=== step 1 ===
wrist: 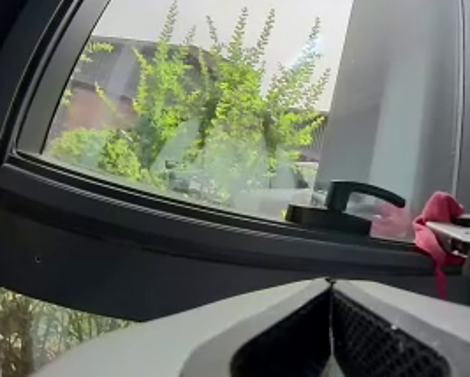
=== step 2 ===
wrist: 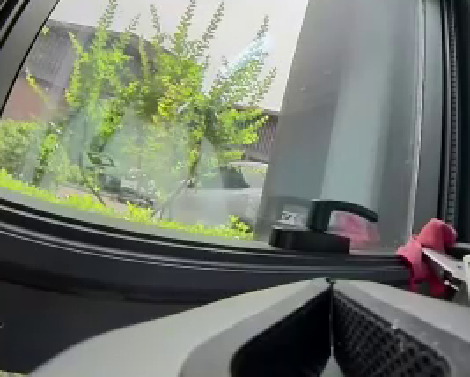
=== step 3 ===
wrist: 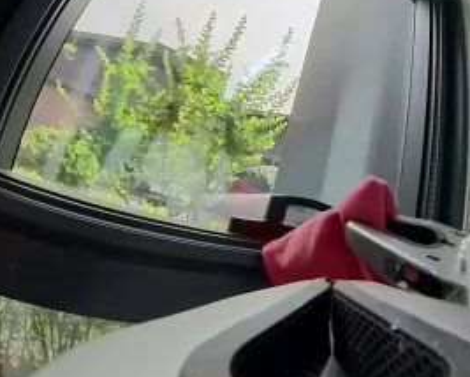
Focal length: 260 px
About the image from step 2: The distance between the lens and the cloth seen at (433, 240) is 34.6cm.
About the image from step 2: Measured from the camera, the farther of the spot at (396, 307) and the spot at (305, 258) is the spot at (305, 258).
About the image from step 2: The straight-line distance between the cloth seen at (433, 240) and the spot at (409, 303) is 37.5cm.
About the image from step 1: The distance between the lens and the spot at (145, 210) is 21.2cm.
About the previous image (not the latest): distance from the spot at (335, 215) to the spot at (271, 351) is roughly 27.1cm
